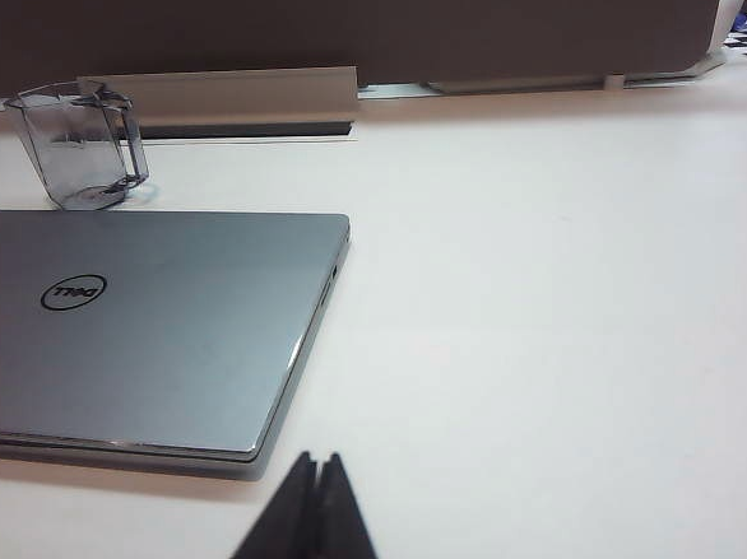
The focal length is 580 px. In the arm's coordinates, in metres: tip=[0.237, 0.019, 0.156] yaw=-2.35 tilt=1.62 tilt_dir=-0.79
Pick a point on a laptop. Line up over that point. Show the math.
Laptop: at (134, 339)
Spot straight below the gripper: below the picture
Gap right in the picture ~ -0.142 m
Gap up in the picture ~ 0.203 m
Picture right, in the arm's axes = (cos(yaw), sin(yaw)) = (cos(-2.35), sin(-2.35)) = (-0.703, -0.711)
Picture up, in the arm's axes = (-sin(yaw), cos(yaw)) = (0.711, -0.703)
Move = gap right * picture right + gap up * picture up = -0.142 * (-0.703, -0.711) + 0.203 * (0.711, -0.703) = (0.244, -0.042) m
Goal = tip + move = (0.237, 0.019) + (0.244, -0.042) = (0.481, -0.023) m
Length of the move = sqrt(0.244**2 + (-0.042)**2) = 0.248 m
Lined up to begin with (within 0.02 m)? 0.248 >= 0.02, so no
